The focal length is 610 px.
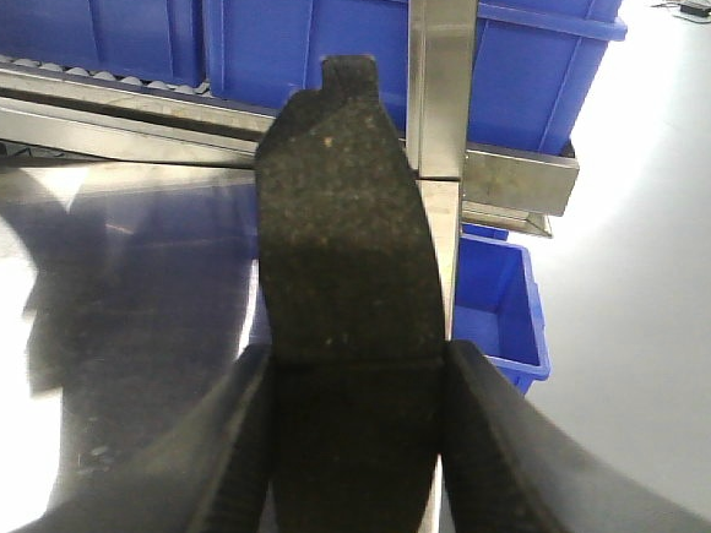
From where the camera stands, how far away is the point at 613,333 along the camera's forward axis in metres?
1.56

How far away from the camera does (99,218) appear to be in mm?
608

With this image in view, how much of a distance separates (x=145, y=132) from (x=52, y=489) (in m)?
0.43

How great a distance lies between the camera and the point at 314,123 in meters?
0.11

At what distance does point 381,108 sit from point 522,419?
0.199 ft

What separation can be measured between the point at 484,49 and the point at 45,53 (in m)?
0.57

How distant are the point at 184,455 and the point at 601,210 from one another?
2094 mm

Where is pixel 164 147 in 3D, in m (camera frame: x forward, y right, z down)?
(0.695, -0.220, -0.138)

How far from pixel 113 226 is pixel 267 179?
537 millimetres

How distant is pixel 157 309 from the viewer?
49.9 cm

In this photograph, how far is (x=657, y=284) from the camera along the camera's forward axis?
170.6 centimetres

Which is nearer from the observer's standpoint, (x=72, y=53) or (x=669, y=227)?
(x=72, y=53)

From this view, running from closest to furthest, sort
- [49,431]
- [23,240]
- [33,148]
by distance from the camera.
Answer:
[49,431]
[23,240]
[33,148]

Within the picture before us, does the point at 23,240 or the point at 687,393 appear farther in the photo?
the point at 687,393

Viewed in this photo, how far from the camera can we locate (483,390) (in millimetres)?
99

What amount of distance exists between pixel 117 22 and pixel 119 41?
2.3cm

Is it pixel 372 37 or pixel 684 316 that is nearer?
pixel 372 37

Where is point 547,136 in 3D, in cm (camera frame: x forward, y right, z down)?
(70.7, 22.6, -15.4)

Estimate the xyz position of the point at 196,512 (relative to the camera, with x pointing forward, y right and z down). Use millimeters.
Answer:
(68, -17, 27)

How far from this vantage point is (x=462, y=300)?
1.34 m

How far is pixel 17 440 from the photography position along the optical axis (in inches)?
15.74

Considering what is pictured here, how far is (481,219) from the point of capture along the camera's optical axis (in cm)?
75.7

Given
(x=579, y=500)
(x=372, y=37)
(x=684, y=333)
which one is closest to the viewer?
(x=579, y=500)
